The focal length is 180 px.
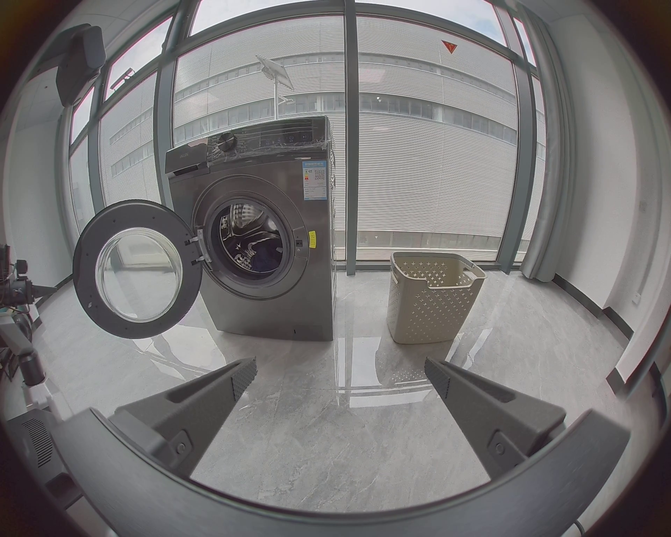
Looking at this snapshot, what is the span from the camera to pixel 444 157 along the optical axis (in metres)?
1.02

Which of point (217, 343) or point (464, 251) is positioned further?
point (464, 251)

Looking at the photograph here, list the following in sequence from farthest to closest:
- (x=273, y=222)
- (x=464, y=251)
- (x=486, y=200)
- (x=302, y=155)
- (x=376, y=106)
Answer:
(x=464, y=251), (x=486, y=200), (x=376, y=106), (x=273, y=222), (x=302, y=155)

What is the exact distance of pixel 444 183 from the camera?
1113mm

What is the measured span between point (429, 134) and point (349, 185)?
0.67 m

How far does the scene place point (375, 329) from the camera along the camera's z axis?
2.763 feet

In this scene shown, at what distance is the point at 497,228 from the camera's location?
1.25 meters

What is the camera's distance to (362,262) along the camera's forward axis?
1398 mm

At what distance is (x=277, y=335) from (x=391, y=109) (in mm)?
1444

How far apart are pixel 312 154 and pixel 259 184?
6.98 inches

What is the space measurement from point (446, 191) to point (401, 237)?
486 millimetres

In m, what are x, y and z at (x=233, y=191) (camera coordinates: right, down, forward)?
(-0.321, -0.241, 0.495)

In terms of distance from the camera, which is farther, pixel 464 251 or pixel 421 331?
pixel 464 251

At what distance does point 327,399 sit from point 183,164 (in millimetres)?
925

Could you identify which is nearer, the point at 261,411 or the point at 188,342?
the point at 261,411

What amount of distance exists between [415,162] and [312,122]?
0.94 metres

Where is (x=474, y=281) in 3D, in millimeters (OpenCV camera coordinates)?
(517, 50, 584)

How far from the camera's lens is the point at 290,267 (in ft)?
2.00

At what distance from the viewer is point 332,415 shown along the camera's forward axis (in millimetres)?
491

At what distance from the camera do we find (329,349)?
74.6 cm

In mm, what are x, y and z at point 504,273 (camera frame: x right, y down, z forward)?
(1541, 50, 1303)

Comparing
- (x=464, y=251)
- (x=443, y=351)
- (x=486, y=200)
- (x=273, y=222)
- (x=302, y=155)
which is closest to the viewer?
(x=302, y=155)

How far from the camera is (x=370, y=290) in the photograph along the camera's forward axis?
115.0cm
